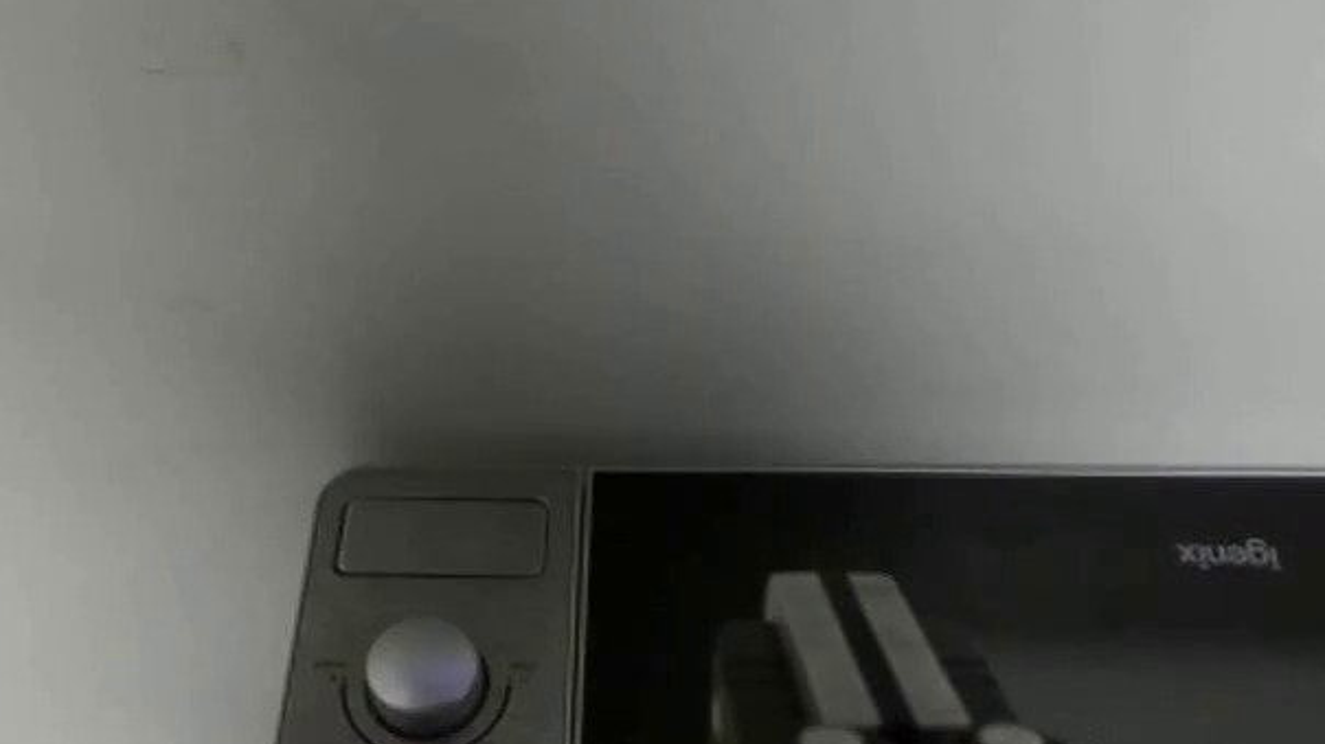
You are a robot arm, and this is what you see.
[request] What's the distance from my viewpoint to the round knob at column 420, row 657? [cm] A rough figure will do. Leave out the unit.
[reply] 39
[request] For a two-finger grasp, how wide is the round knob at column 420, row 657? [cm] A rough figure will do. Leave out the unit.
[reply] 3
